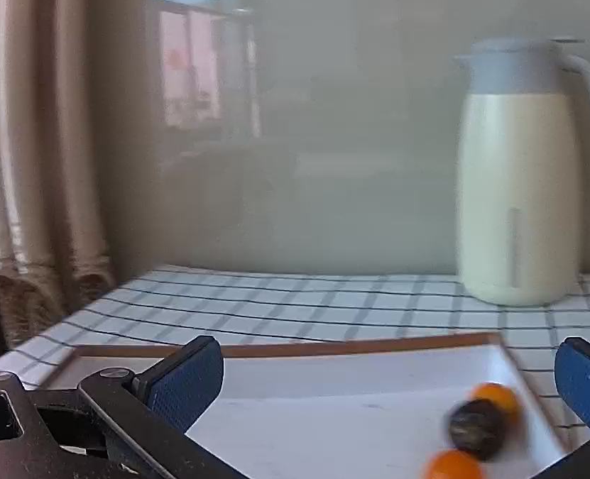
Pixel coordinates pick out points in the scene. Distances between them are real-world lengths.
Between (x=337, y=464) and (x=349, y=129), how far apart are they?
0.43 metres

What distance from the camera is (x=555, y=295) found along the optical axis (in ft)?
1.62

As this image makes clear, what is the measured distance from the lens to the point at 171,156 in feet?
2.45

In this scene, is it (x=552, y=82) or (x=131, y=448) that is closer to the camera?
(x=131, y=448)

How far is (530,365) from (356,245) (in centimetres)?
31.6

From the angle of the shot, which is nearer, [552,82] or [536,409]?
[536,409]

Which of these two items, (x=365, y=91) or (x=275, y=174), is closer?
(x=365, y=91)

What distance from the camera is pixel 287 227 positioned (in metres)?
0.70

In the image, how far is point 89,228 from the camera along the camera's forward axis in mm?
747

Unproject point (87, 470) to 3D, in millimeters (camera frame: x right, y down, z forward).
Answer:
(-31, 33, 68)

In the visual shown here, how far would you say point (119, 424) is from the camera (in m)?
0.08

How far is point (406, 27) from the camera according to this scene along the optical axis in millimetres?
589

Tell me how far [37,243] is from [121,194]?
0.513ft

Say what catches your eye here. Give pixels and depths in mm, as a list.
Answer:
- grey lid (515, 69): 460 mm
- dark round fruit (481, 426): 287 mm

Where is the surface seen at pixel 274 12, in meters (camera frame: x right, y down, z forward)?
(-0.034, -0.290, 0.643)

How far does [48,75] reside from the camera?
68.9cm

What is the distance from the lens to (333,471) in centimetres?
30.4

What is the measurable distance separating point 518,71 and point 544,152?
84 mm
